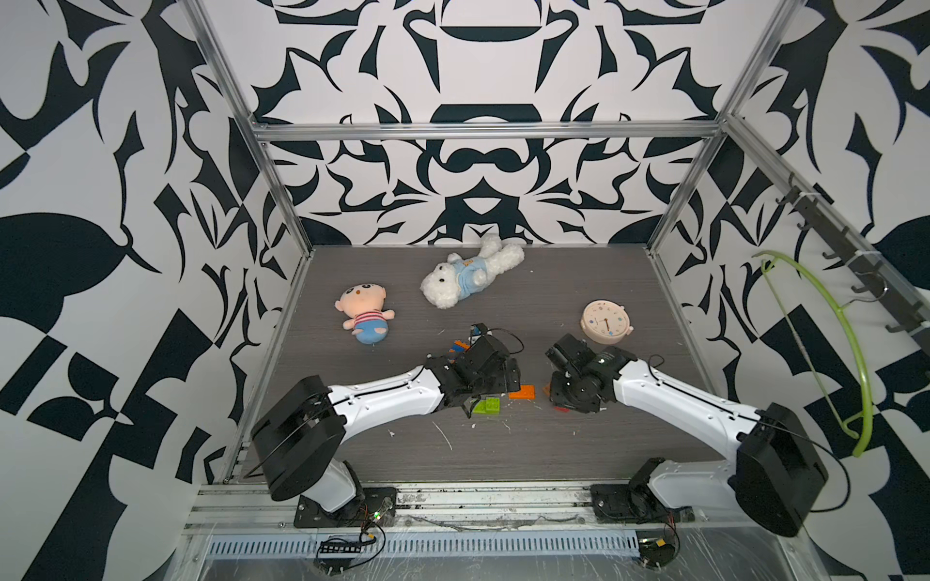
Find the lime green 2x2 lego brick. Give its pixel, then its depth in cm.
(491, 403), 86.8 cm
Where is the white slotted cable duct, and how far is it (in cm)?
(296, 545), 71.2 cm
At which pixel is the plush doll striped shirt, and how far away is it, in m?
(365, 301), 0.990 m
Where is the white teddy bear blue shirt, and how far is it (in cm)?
(450, 281), 102.4 cm
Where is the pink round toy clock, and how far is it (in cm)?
(602, 319), 102.4 cm
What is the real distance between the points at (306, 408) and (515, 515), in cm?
50.8
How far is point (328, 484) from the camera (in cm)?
54.9
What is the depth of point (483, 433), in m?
0.85
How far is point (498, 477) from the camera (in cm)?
79.4
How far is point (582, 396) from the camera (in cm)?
69.2
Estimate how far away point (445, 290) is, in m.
1.02
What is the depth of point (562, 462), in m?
0.81
